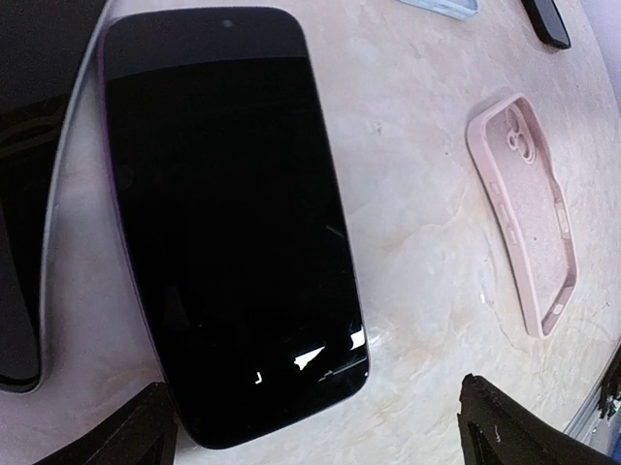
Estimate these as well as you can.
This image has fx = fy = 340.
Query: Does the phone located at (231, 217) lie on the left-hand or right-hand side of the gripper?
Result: Confirmed: left.
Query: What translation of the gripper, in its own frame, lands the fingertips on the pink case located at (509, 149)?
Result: It's 4.7in to the right, 2.1in up and 4.8in forward.
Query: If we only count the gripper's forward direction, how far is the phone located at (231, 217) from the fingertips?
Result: Roughly 1.2in.
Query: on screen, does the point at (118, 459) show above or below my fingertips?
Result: In the picture, the point at (118, 459) is below the fingertips.
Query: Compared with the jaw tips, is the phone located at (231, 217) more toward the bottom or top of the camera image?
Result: The phone located at (231, 217) is closer to the top edge than the jaw tips.
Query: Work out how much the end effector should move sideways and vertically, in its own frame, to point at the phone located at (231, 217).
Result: The sideways and vertical offset from the gripper's axis to the phone located at (231, 217) is 1.0in to the left and 1.9in up.
